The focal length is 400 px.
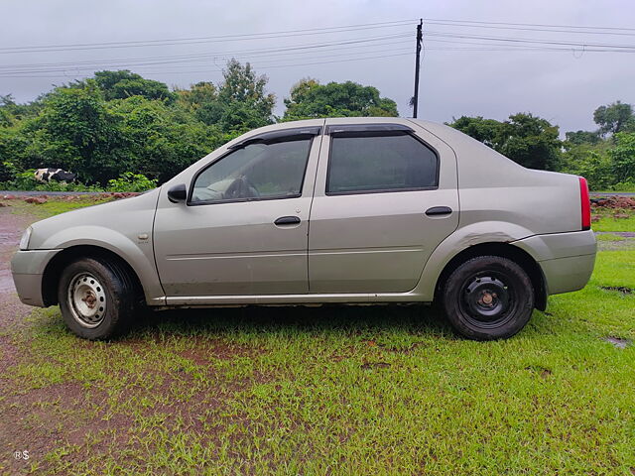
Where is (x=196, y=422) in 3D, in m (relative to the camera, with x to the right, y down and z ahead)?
(-0.66, 1.02, 2.19)

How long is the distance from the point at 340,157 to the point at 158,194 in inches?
57.5

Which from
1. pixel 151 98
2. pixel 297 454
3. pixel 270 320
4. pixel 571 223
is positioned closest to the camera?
pixel 297 454

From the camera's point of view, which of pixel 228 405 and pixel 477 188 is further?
pixel 477 188

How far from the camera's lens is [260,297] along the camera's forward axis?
307 cm

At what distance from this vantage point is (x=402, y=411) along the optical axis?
220 cm

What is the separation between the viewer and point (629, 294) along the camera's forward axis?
406 cm

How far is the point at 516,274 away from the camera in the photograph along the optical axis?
9.63 feet

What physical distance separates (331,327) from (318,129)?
1.64 metres

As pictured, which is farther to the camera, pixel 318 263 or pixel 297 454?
pixel 318 263

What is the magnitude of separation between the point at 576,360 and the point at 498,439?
1134 millimetres

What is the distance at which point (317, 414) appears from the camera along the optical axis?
7.23 ft

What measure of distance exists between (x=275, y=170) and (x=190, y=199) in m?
0.69

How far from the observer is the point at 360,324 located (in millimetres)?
3404

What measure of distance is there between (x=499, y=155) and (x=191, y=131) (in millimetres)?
24832

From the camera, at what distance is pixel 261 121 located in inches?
1277

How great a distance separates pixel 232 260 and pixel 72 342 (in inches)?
58.3

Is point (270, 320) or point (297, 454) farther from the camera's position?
point (270, 320)

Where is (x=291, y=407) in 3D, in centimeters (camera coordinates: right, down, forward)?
(-15, 97, 227)

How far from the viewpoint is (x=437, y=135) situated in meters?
3.11

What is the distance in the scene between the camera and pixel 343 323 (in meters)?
3.43

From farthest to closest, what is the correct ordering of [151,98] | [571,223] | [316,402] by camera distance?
1. [151,98]
2. [571,223]
3. [316,402]

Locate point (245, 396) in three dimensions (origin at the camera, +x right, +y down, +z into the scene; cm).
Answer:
(-43, 96, 239)
